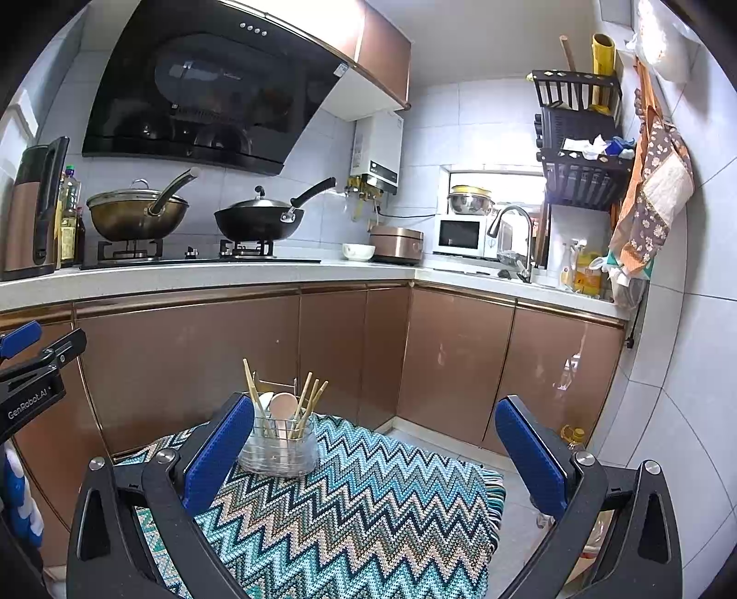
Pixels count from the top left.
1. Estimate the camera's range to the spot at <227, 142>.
The spot at <227, 142> sits about 0.829 m away.
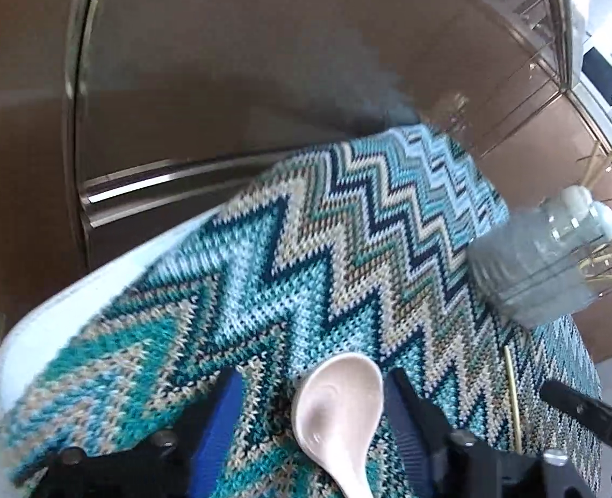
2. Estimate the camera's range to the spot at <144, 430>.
The spot at <144, 430> sits about 0.100 m away.
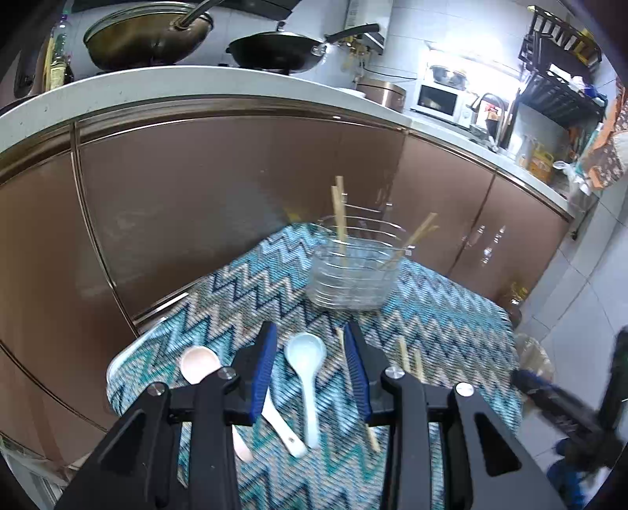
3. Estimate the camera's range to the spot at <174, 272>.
The spot at <174, 272> sits about 0.364 m away.
